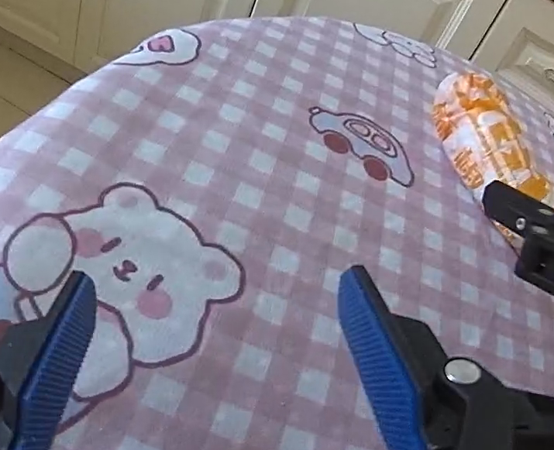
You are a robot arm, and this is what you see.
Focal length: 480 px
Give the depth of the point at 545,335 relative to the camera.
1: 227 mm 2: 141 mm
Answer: 1
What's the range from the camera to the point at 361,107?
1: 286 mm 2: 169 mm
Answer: 1
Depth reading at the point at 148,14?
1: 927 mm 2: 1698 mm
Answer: 1
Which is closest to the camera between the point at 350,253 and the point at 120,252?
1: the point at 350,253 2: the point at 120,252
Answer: 2
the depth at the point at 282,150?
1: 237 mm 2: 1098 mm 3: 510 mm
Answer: 1
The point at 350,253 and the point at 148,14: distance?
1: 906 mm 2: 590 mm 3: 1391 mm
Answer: 1
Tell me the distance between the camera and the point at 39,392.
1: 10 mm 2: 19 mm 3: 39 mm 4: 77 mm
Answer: 4
